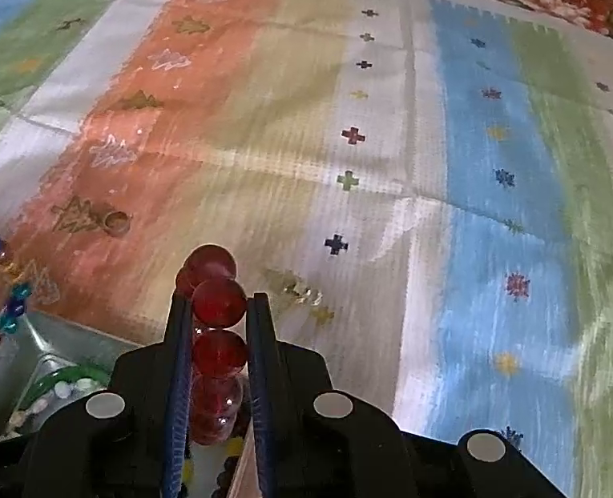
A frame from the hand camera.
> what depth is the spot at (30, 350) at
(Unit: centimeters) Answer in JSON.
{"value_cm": 24.6}
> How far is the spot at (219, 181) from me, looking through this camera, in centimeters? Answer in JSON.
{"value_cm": 37.0}
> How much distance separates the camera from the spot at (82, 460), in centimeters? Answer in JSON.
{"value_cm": 6.2}
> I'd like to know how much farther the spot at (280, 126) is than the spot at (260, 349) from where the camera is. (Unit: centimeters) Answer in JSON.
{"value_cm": 30.9}
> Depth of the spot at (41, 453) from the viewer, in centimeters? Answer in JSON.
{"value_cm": 6.1}
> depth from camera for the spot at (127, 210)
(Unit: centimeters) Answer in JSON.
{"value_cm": 34.6}
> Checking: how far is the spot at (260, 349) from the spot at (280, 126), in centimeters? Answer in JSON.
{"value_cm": 33.3}
